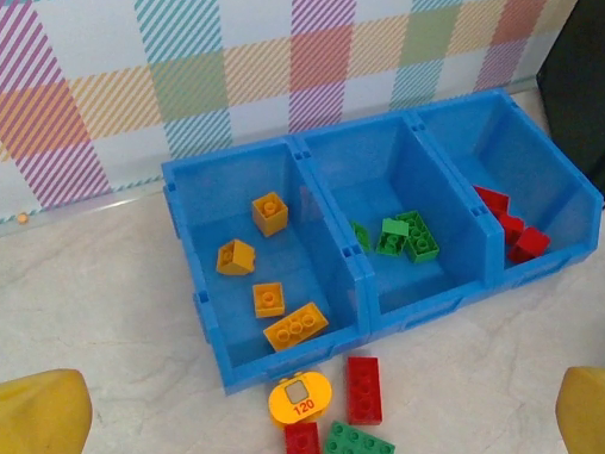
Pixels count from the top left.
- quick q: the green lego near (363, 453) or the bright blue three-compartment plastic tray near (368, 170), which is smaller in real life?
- the green lego
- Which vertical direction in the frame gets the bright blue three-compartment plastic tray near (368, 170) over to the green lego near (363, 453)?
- down
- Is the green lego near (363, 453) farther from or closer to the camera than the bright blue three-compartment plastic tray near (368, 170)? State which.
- closer
